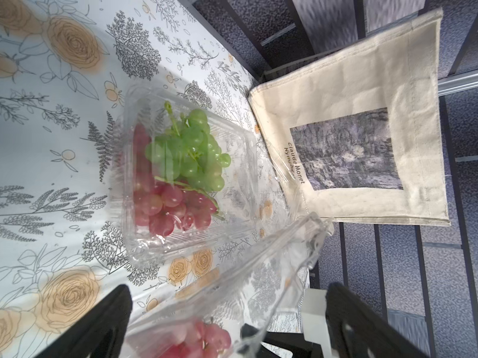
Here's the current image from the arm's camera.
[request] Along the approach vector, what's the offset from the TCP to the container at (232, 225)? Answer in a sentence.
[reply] The container at (232, 225) is 20 centimeters ahead.
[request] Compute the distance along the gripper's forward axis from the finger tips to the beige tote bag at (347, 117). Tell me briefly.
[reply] 28 centimeters forward.
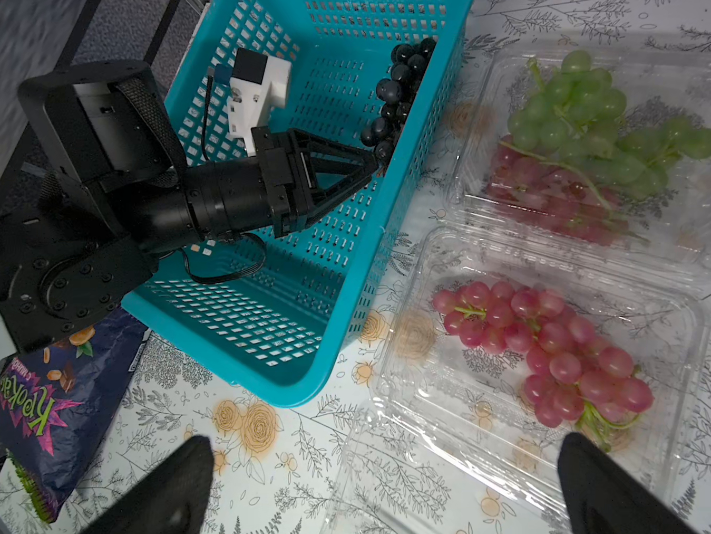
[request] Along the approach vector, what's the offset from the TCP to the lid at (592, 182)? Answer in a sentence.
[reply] The lid at (592, 182) is 17 centimeters ahead.
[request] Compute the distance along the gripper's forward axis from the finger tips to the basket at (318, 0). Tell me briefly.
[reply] 39 centimeters forward.
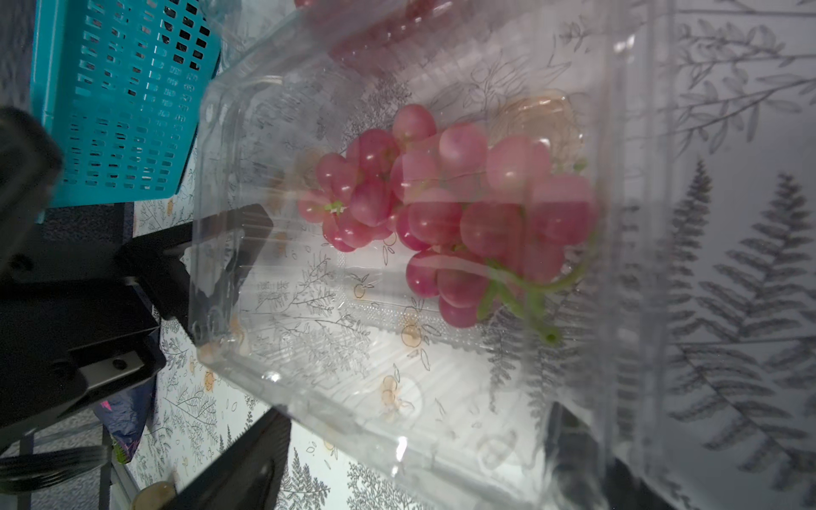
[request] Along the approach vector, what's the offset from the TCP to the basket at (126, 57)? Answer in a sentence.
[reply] The basket at (126, 57) is 23 centimeters ahead.
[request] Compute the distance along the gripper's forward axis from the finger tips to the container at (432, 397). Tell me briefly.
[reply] 4 centimeters forward.
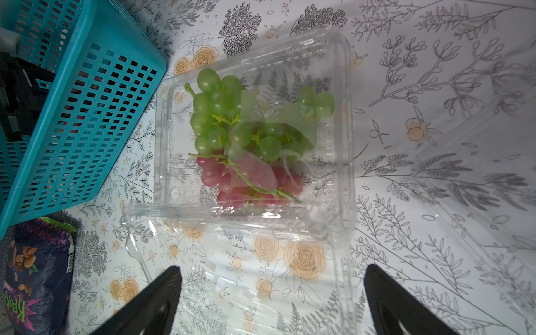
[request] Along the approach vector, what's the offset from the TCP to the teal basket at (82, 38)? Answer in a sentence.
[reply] The teal basket at (82, 38) is 14 centimeters ahead.
